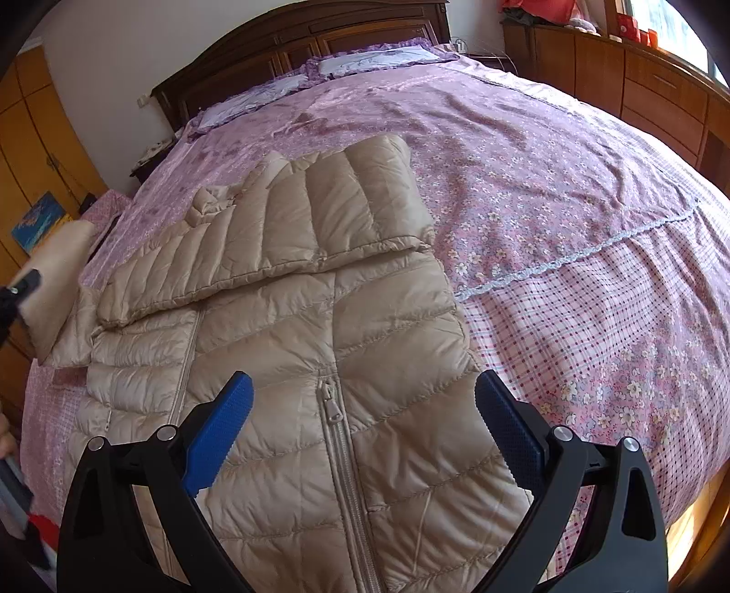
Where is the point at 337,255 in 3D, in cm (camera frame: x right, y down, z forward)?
(-1.9, -3.2, 20.9)

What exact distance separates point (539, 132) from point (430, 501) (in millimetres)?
508

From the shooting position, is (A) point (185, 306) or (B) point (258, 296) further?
(A) point (185, 306)

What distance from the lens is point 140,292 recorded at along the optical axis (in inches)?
10.28

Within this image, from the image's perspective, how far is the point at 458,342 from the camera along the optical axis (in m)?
0.152

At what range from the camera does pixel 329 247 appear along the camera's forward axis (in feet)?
0.697

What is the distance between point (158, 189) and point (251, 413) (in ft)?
3.267

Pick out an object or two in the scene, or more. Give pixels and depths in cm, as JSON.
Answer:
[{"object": "bed", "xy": [570, 192], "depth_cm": 24.2}]

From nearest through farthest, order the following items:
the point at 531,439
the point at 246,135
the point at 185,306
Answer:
the point at 531,439
the point at 185,306
the point at 246,135

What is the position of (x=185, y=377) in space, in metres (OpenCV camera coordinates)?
(-0.144, 0.064, 0.191)

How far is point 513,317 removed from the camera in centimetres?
16.9

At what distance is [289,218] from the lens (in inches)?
9.40

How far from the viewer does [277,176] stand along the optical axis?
33.4cm

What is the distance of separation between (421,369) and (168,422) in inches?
7.42

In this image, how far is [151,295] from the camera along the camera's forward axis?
0.250 metres

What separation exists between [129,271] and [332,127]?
460 mm

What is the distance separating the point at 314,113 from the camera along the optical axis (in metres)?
0.623
